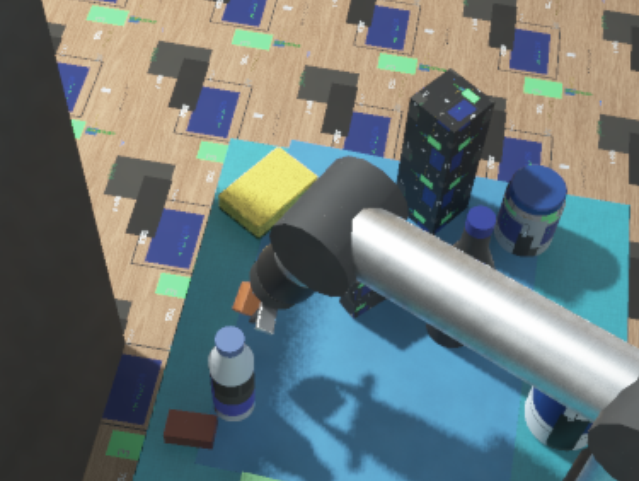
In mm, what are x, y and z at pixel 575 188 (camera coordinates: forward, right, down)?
(2264, 551, -112)

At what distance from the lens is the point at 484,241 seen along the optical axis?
3.624 feet

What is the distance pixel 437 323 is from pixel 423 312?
1.6cm

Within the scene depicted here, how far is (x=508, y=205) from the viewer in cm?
128.4

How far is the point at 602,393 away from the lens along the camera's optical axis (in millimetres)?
821

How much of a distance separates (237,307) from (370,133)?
122.9 cm

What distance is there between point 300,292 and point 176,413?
0.233 metres

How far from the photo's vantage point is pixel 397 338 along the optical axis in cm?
127.2

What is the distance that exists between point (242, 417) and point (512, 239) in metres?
0.401

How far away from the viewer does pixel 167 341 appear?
2022 millimetres

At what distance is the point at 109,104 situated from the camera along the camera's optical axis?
2341mm

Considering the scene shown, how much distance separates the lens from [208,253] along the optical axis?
1.330 meters

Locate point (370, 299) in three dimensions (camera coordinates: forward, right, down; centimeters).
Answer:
(127.1, 6.2, 7.1)

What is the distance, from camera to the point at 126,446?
6.245 ft
